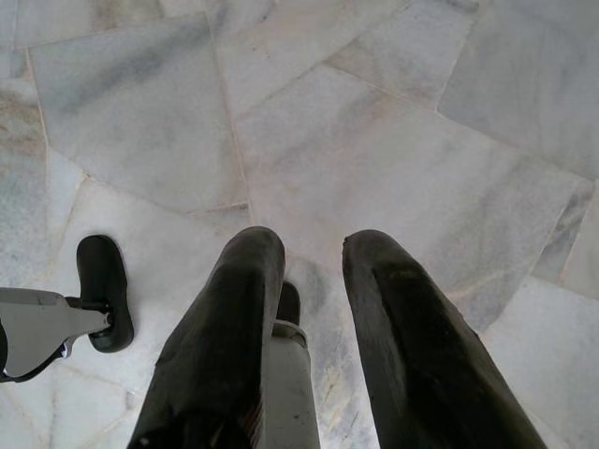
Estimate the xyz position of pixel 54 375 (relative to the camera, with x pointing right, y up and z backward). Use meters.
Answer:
(-0.419, -0.272, -0.648)

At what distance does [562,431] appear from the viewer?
0.675m

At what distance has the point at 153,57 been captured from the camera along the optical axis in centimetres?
65.7

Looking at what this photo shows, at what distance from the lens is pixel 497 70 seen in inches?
26.73

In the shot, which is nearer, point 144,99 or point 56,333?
point 56,333

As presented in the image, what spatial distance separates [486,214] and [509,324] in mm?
200

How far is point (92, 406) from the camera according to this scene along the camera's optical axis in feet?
2.128

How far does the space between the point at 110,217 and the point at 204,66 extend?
30.7 cm

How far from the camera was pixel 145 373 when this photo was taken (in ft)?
2.137

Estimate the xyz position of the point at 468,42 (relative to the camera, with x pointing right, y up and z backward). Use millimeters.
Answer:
(306, 315, -678)

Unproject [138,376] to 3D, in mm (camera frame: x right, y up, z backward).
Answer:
(-277, -274, -650)

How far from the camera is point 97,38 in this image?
0.654 metres

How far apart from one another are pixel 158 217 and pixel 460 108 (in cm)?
56.8

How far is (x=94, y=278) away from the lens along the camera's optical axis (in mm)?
622

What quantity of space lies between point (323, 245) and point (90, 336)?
1.335 ft

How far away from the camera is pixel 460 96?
2.215 feet

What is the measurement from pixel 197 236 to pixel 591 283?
70.7cm

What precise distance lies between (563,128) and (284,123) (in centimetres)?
50.5

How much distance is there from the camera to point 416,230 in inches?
26.29

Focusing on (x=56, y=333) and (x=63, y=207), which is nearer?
(x=56, y=333)
